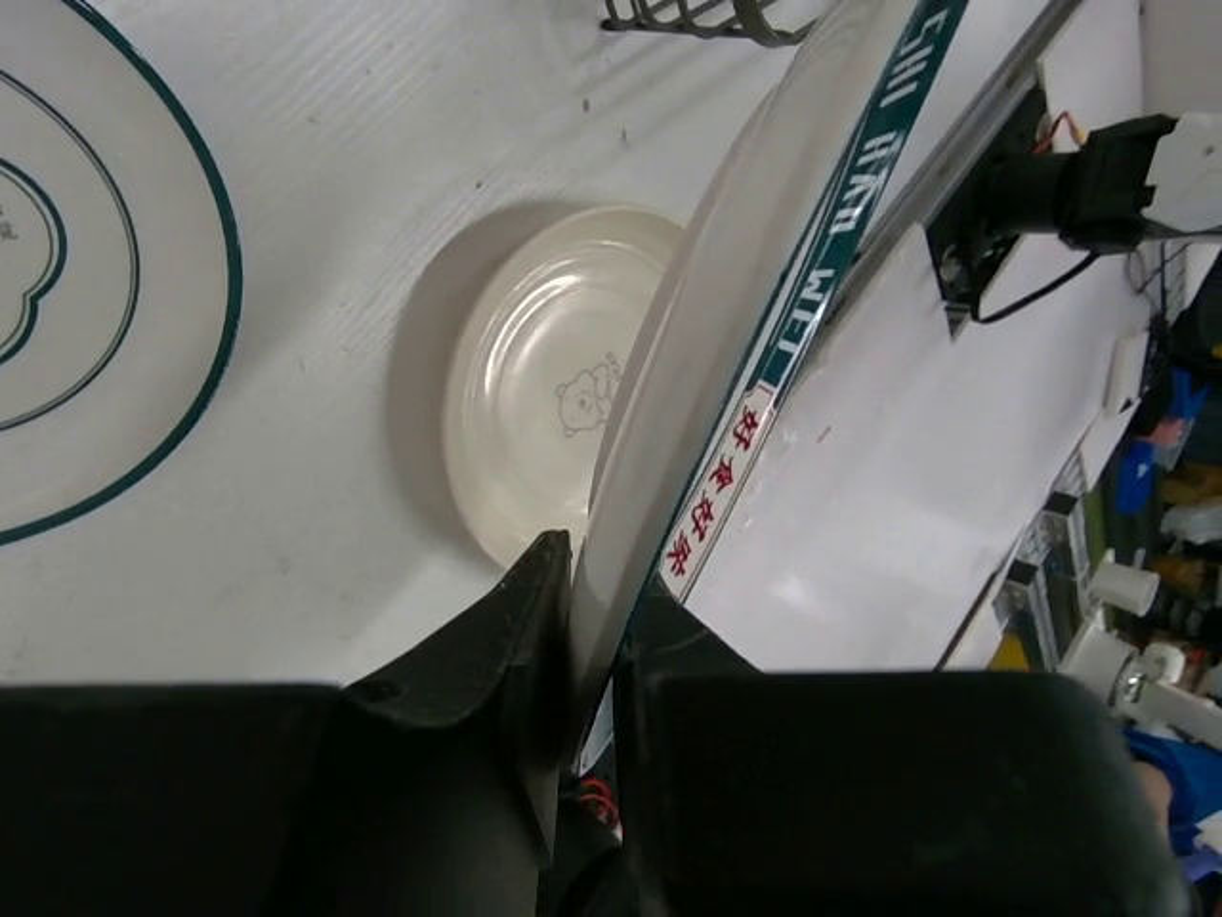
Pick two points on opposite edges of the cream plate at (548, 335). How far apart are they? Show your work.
Physical span ~ 17.6 cm
Opposite edges: (485, 548), (596, 208)
Apparent span = sqrt((596 - 485)**2 + (548 - 208)**2) = 358 px
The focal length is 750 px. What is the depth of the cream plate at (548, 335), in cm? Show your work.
Distance = focal length * physical span / apparent span = 750 * 17.6 / 358 = 36.9 cm
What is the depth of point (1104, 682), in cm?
105.8
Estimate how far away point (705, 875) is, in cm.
2.9
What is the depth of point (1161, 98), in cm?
75.8
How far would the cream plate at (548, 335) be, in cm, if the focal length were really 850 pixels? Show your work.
Distance = focal length * physical span / apparent span = 850 * 17.6 / 358 = 41.8 cm
